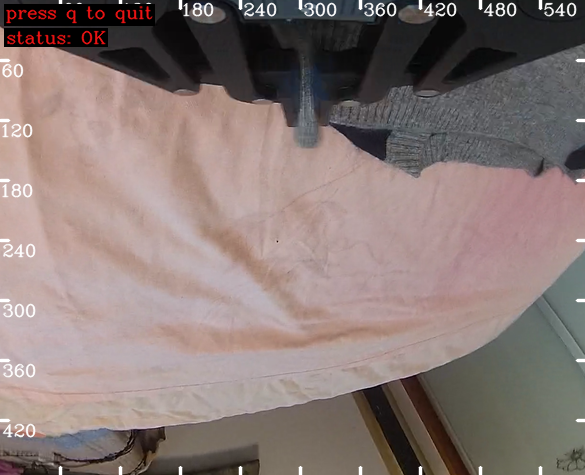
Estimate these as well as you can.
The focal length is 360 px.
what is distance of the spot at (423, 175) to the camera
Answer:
0.201 m
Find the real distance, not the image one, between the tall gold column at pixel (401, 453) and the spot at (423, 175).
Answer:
1.169 m
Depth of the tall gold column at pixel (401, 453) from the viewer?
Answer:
1.020 m
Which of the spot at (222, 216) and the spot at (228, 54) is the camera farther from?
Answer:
The spot at (222, 216)
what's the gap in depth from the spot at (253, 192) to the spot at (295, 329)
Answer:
0.120 m
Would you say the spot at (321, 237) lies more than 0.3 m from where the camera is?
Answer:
Nope
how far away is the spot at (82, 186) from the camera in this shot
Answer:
0.135 m
